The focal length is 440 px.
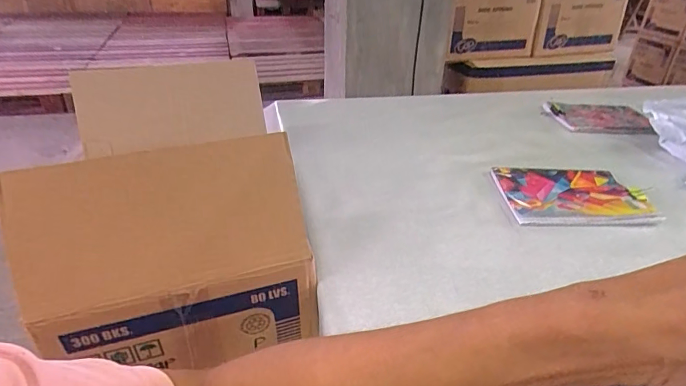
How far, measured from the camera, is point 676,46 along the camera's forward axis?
1.84 m

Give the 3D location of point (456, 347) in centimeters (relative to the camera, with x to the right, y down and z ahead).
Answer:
(4.9, 6.6, 18.9)

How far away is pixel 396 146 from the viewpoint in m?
0.80

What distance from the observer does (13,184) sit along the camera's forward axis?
0.39 m

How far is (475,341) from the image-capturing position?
185 millimetres

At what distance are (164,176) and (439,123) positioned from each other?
0.59m

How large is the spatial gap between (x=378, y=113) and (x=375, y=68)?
18.3 centimetres

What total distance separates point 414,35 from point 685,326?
0.95m

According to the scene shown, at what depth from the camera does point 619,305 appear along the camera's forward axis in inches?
6.22

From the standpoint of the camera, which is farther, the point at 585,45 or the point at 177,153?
the point at 585,45

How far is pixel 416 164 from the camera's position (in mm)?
751

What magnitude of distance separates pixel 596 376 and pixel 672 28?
2223 mm

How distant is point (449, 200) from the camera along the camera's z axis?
671mm

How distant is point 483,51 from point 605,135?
395mm

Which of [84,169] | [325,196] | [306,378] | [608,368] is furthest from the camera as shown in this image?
[325,196]

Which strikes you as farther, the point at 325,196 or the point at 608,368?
the point at 325,196

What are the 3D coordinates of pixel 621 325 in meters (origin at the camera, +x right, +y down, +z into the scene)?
(0.098, 0.047, 0.156)

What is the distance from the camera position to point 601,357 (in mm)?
163

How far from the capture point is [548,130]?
83.1 centimetres

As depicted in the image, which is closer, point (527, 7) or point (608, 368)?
point (608, 368)

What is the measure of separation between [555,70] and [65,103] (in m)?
2.41

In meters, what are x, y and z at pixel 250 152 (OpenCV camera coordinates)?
(-0.095, -0.042, 0.454)

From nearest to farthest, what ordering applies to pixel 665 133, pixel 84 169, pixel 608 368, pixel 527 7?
pixel 608 368 → pixel 84 169 → pixel 665 133 → pixel 527 7
